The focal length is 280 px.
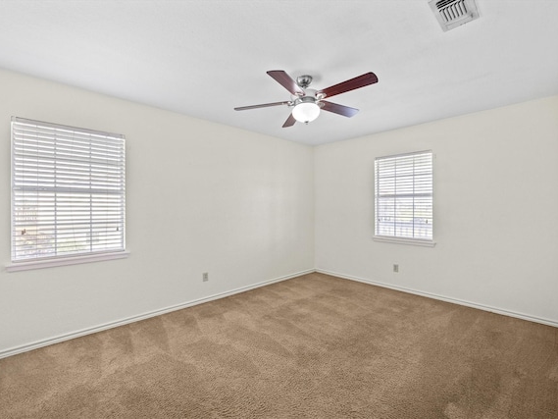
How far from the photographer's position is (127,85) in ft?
9.54

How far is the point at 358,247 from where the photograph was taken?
16.1ft

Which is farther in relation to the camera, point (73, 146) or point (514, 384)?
point (73, 146)

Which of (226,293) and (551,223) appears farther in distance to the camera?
(226,293)

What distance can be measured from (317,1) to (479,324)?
11.6ft

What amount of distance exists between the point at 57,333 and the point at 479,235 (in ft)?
16.1

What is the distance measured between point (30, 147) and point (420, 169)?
183 inches

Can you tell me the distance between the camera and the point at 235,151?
436cm

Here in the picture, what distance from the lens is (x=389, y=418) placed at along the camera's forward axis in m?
1.77

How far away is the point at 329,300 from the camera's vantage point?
3.95 metres

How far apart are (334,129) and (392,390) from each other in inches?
136

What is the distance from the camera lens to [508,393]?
197cm

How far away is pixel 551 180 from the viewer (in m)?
3.03

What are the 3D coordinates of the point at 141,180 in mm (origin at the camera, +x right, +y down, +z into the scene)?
(-1637, -352, 3425)

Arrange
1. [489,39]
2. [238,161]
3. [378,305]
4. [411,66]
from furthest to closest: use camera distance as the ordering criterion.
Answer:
1. [238,161]
2. [378,305]
3. [411,66]
4. [489,39]

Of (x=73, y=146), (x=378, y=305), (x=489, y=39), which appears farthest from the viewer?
(x=378, y=305)

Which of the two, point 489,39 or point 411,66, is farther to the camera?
point 411,66

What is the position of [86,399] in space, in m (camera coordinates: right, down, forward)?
(-1.34, 1.33, 2.01)

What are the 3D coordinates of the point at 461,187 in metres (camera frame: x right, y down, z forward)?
(2.44, -0.29, 3.70)

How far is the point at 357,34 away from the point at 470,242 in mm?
3067

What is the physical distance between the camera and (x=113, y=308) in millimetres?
3222

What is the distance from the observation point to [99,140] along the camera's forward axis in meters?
3.13

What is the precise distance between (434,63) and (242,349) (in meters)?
3.07
